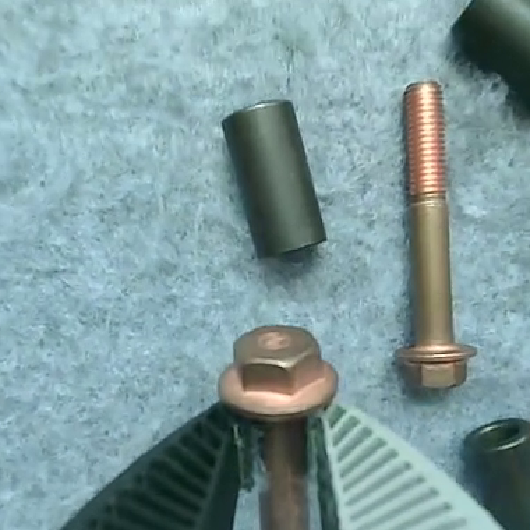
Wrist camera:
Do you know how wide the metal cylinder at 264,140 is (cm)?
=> 1.7
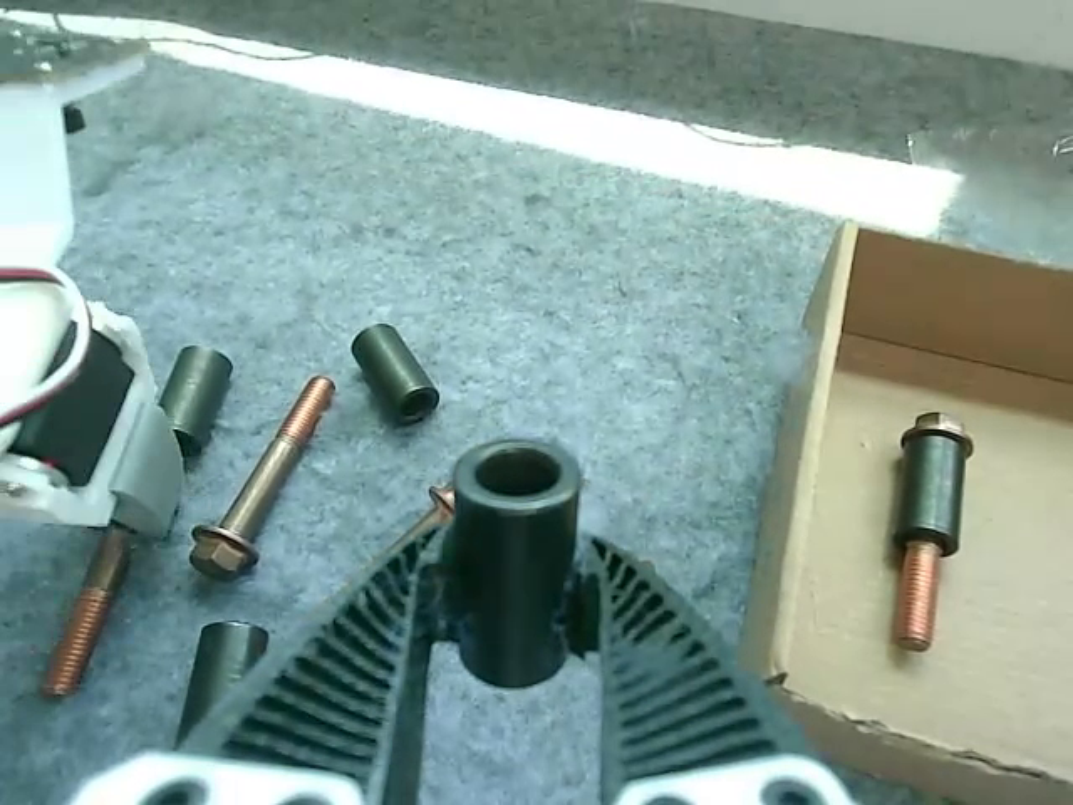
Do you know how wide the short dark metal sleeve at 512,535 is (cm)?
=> 1.9
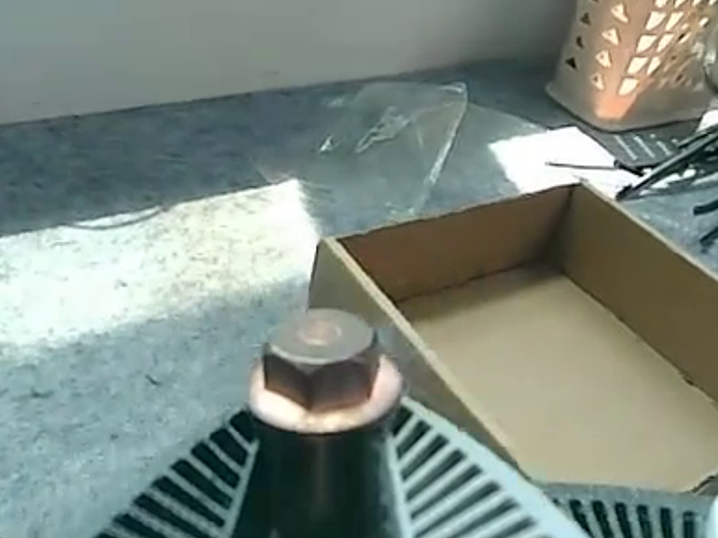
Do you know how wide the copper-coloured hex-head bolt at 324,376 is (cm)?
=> 1.9
